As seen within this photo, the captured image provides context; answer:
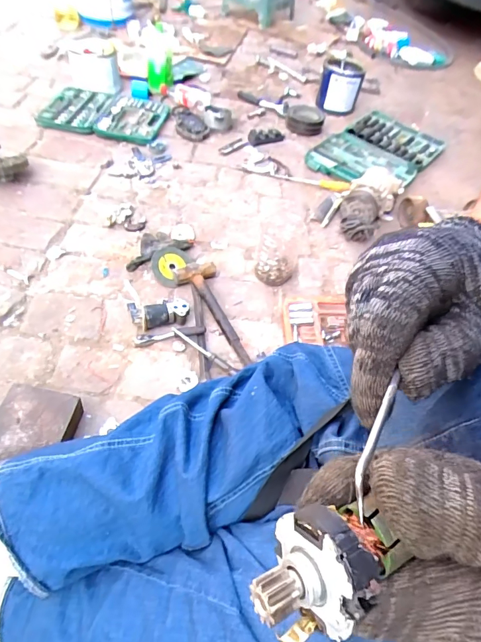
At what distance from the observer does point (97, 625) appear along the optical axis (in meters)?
0.369

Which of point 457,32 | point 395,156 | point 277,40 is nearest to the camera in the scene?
point 395,156

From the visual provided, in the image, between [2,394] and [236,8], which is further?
[236,8]

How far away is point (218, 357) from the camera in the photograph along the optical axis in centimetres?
83.0

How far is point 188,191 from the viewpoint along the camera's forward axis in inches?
44.97

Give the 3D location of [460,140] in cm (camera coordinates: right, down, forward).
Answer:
(84.5, -69.3, 155.3)

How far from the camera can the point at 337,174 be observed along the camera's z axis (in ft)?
4.168

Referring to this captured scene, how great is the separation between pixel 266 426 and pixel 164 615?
0.181m

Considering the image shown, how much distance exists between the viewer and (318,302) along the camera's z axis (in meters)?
0.941

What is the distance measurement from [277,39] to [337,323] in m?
1.486

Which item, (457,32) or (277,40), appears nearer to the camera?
(277,40)

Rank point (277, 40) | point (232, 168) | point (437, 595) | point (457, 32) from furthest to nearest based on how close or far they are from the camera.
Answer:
point (457, 32) > point (277, 40) > point (232, 168) > point (437, 595)

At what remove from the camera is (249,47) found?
1.667 m

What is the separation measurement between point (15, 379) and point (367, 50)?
81.33 inches

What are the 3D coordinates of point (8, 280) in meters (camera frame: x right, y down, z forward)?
(-0.510, -0.088, 0.888)

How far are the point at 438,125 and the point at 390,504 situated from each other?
1.845 metres

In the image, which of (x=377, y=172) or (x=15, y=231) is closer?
(x=15, y=231)

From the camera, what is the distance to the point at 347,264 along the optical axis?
1.078 m

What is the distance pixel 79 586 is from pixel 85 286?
0.642m

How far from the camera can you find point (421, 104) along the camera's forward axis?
65.16 inches

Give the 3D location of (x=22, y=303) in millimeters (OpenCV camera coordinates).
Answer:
(-463, -37, 861)

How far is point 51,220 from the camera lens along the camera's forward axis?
101.0 cm

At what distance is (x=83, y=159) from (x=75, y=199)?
0.596 ft
